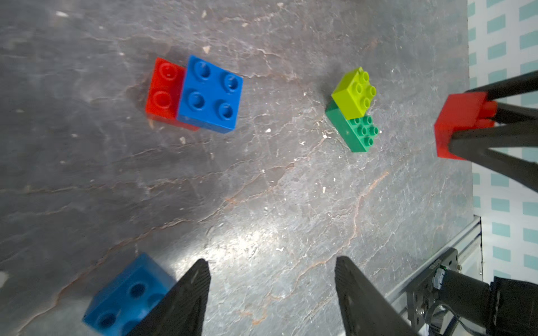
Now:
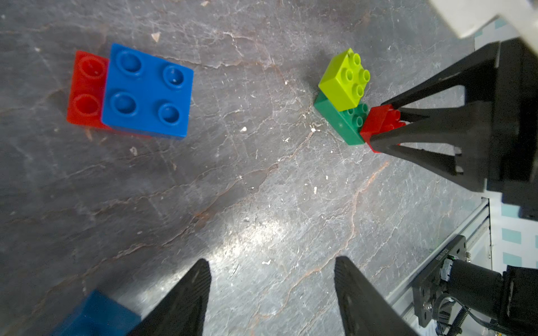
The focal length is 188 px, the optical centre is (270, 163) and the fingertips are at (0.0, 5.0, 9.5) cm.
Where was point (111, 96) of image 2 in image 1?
[188, 94]
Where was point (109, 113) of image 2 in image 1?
[185, 107]
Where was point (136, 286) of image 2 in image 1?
[175, 254]
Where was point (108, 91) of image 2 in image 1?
[186, 90]
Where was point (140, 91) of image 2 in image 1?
[208, 92]
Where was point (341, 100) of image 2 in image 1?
[350, 109]
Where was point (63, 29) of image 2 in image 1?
[140, 39]
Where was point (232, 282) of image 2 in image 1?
[250, 263]
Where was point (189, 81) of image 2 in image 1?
[240, 87]
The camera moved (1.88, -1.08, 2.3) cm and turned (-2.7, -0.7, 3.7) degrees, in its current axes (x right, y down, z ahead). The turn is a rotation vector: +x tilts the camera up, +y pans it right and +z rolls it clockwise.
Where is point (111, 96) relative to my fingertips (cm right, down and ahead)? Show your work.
Match in image 1: (188, 94)
Lens distortion: small
Without the rotation = (188, 94) rotated by (2.7, 0.7, -3.7) degrees = (185, 90)
Parallax in x = 185 - 111 = 74 px
Pixels from centre = 185 - 270 = -85 px
Depth = (focal length * move right - pixels from centre * move ahead) / parallax = (188 * 1.88 - (-85) * 2.3) / 74 = (353.44 - (-195.5)) / 74 = 548.94 / 74 = 7.4 cm
Right of the camera = (x - centre x) * depth / focal length = (111 - 270) * 7.4 / 188 = -6.3 cm
Down from the camera = (y - centre y) * depth / focal length = (96 - 163) * 7.4 / 188 = -2.6 cm
Offset = (right, down, depth) - fingertips = (-6.3, -2.6, 7.4) - (0.0, 5.0, 9.5) = (-6.3, -7.6, -2.1) cm
Between the fingers? no
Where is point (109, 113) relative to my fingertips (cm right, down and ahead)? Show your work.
Match in image 1: (185, 107)
Lens distortion: small
Without the rotation = (185, 107) rotated by (2.7, 0.7, -3.7) degrees = (183, 103)
Parallax in x = 183 - 109 = 74 px
Pixels from centre = 183 - 270 = -87 px
Depth = (focal length * move right - pixels from centre * move ahead) / parallax = (188 * 1.88 - (-87) * 2.3) / 74 = (353.44 - (-200.1)) / 74 = 553.54 / 74 = 7.5 cm
Right of the camera = (x - centre x) * depth / focal length = (109 - 270) * 7.5 / 188 = -6.4 cm
Down from the camera = (y - centre y) * depth / focal length = (113 - 163) * 7.5 / 188 = -2.0 cm
Offset = (right, down, depth) - fingertips = (-6.4, -2.0, 7.5) - (0.0, 5.0, 9.5) = (-6.4, -7.0, -2.0) cm
Between the fingers? no
